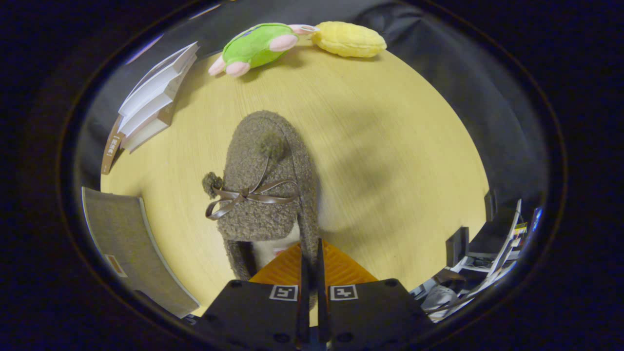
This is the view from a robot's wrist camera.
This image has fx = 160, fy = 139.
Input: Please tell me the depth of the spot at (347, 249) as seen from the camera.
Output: Approximately 180 millimeters.
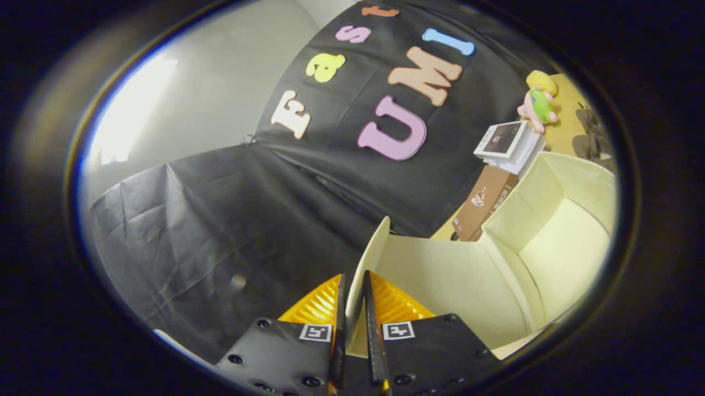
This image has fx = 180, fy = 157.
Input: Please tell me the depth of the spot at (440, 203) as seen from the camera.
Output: Approximately 922 millimeters.
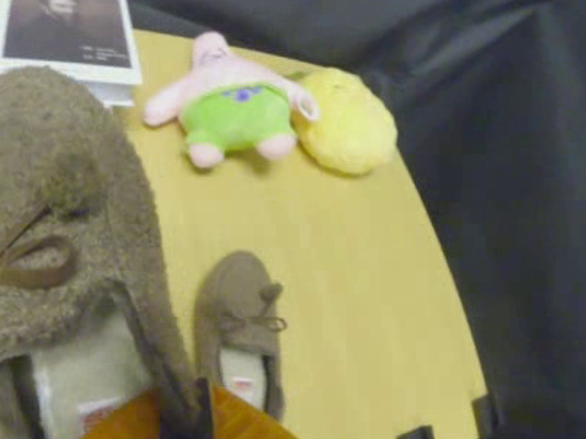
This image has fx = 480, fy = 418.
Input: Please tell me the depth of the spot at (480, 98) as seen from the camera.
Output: Approximately 1142 millimeters.
